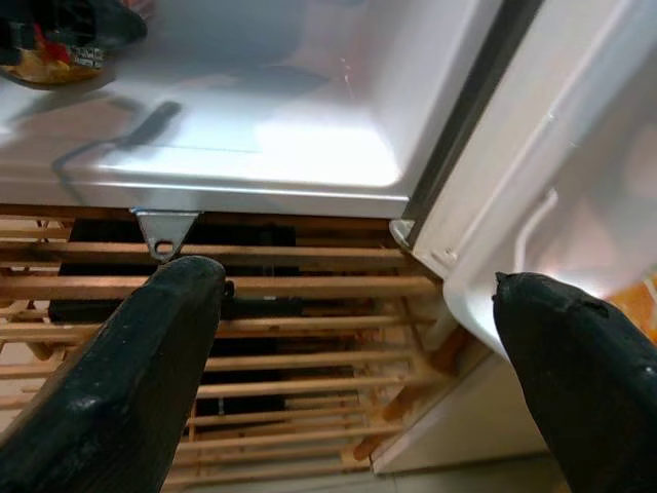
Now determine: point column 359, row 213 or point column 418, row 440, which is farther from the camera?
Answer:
point column 418, row 440
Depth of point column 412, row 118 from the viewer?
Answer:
0.298m
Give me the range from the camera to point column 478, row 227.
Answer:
0.205m
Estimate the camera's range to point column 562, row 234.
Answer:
0.201m
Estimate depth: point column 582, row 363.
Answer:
0.070m
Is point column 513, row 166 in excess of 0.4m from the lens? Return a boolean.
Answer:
false
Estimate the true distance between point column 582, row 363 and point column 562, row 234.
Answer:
0.151m
